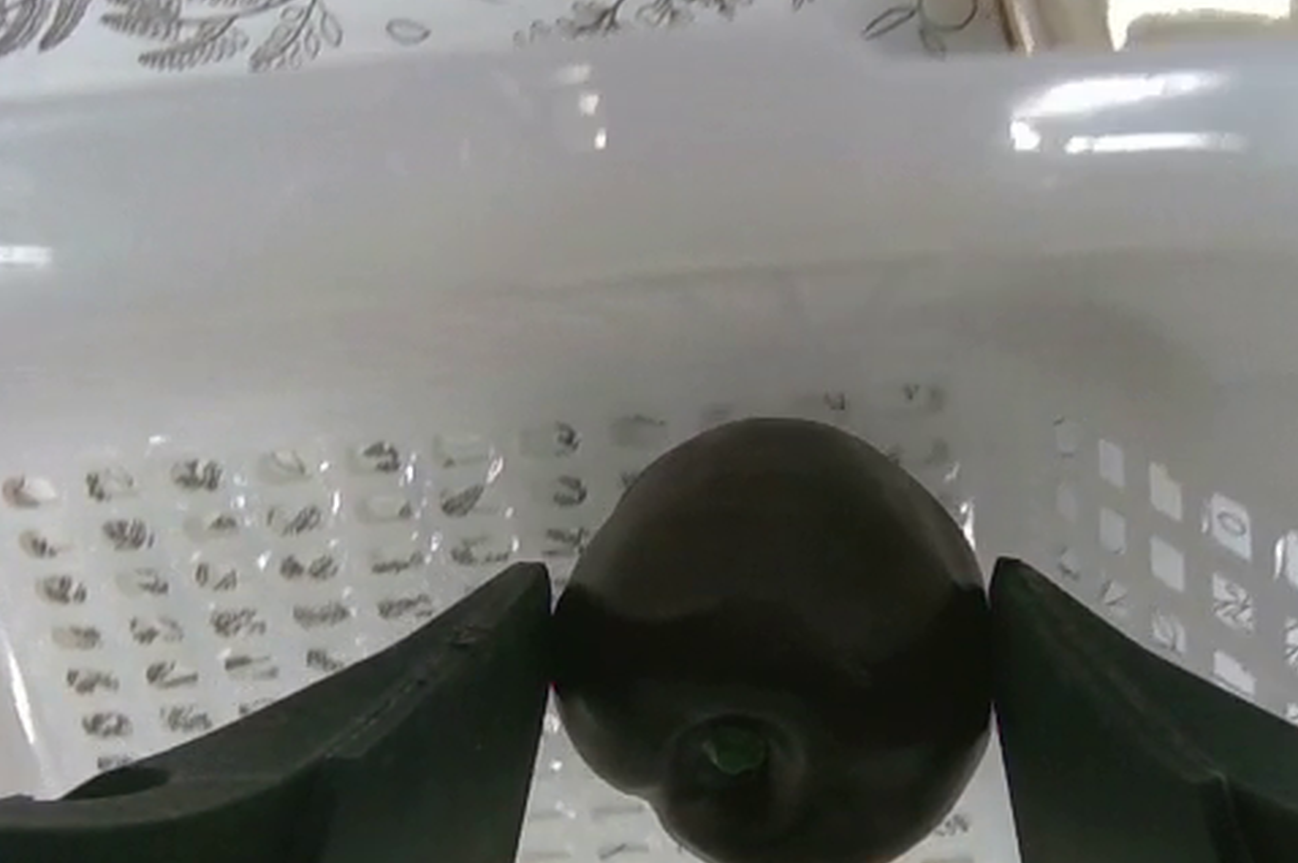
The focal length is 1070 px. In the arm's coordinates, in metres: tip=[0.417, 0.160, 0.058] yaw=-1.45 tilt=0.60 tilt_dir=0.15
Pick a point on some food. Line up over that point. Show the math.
Food: pixel (775, 617)
Where the gripper would land: (770, 591)
Gap right in the picture ≈ 0.002 m
Gap up in the picture ≈ 0.007 m (measured parallel to the ground, though from here the point appears below the landing spot)
Picture right, in the arm's axes = (cos(yaw), sin(yaw)) = (cos(-1.45), sin(-1.45)) = (0.121, -0.993)
Picture up, in the arm's axes = (-sin(yaw), cos(yaw)) = (0.993, 0.121)
Move = gap right * picture right + gap up * picture up = 0.002 * (0.121, -0.993) + 0.007 * (0.993, 0.121) = (0.007, -0.001) m
Target = tip + move = (0.417, 0.160) + (0.007, -0.001) = (0.424, 0.159) m
Distance to move = sqrt(0.007^2 + (-0.001)^2) = 0.007 m
Lined up to begin with (within 0.02 m)? 0.007 < 0.02, so yes
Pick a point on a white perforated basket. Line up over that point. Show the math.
White perforated basket: pixel (191, 327)
Where the gripper would land: (770, 591)
Gap right in the picture ≈ -0.098 m
Gap up in the picture ≈ 0.031 m
Picture right, in the arm's axes = (cos(yaw), sin(yaw)) = (cos(-1.45), sin(-1.45)) = (0.121, -0.993)
Picture up, in the arm's axes = (-sin(yaw), cos(yaw)) = (0.993, 0.121)
Move = gap right * picture right + gap up * picture up = -0.098 * (0.121, -0.993) + 0.031 * (0.993, 0.121) = (0.019, 0.101) m
Target = tip + move = (0.417, 0.160) + (0.019, 0.101) = (0.436, 0.261) m
Distance to move = sqrt(0.019^2 + 0.101^2) = 0.103 m
Lined up to begin with (within 0.02 m)? 0.103 >= 0.02, so no
